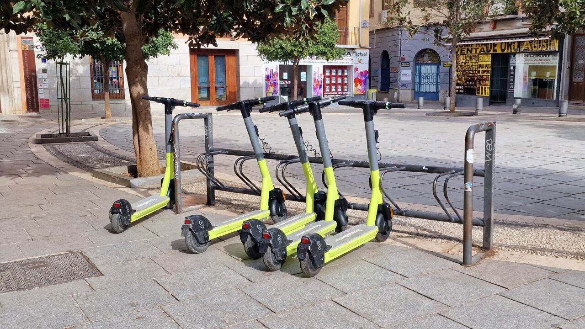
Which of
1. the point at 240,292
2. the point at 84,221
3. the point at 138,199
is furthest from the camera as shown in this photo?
the point at 138,199

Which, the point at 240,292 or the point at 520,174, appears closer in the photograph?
the point at 240,292

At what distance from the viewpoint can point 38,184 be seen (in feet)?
24.9

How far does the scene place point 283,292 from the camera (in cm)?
369

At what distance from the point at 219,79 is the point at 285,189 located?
20.2 metres

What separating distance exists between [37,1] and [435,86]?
2864 cm

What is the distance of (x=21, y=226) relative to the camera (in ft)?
17.6

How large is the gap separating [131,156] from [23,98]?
44.4ft

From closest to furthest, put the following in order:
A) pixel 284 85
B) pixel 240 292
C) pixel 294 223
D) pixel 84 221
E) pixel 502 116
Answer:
1. pixel 240 292
2. pixel 294 223
3. pixel 84 221
4. pixel 502 116
5. pixel 284 85

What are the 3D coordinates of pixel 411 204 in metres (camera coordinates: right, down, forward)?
(1.35, 0.46, 6.34)

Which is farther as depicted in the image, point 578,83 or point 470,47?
point 470,47

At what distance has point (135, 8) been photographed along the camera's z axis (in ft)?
23.2

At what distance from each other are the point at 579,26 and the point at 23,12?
11.9 meters

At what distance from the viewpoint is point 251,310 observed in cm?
340

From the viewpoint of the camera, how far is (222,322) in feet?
10.6

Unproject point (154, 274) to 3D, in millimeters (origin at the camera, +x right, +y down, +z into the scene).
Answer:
(-1003, 800, 4035)

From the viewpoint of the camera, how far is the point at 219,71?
86.5ft

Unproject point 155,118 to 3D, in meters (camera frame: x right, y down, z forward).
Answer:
(-4.91, -1.66, 19.89)

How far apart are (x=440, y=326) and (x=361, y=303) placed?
0.53 m

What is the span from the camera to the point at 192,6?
6.20 metres

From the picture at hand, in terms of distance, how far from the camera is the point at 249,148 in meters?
11.6

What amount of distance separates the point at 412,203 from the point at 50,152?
779 cm

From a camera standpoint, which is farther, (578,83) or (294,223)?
(578,83)
